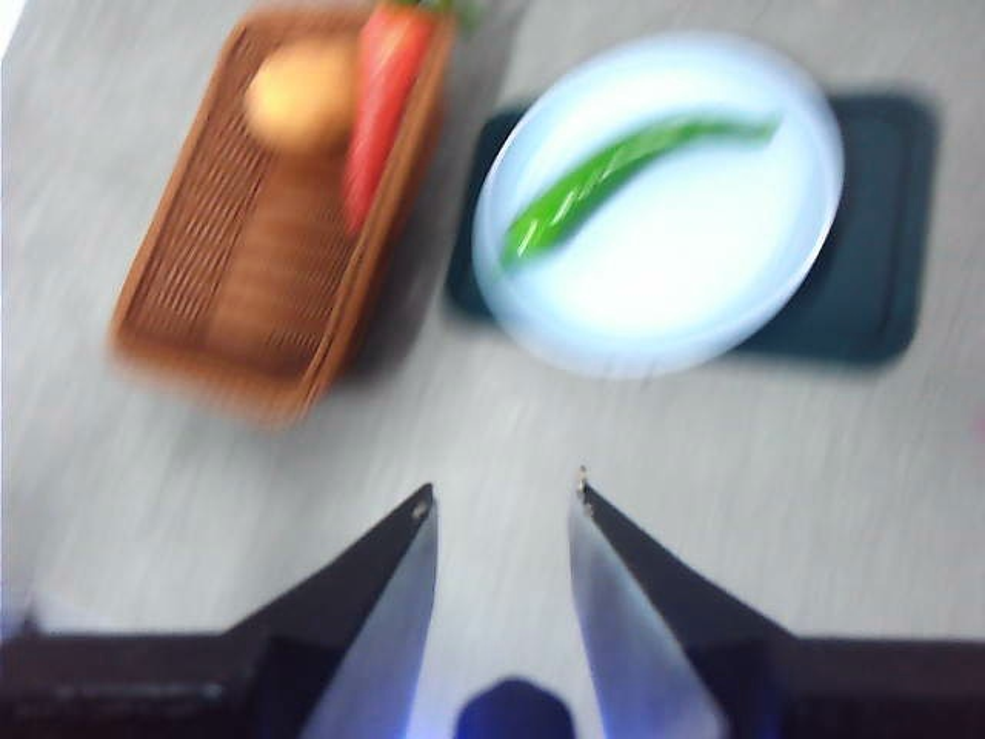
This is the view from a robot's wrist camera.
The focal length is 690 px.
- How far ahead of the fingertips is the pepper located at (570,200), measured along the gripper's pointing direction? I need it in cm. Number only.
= 30
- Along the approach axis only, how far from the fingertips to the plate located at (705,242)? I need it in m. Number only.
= 0.28
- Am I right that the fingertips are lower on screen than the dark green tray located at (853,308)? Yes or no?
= Yes.
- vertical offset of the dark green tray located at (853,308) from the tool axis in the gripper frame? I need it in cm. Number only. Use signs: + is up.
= -3
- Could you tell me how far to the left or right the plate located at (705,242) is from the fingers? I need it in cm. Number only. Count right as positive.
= +11
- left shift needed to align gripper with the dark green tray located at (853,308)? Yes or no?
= No.
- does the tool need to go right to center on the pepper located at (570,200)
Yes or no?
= Yes.
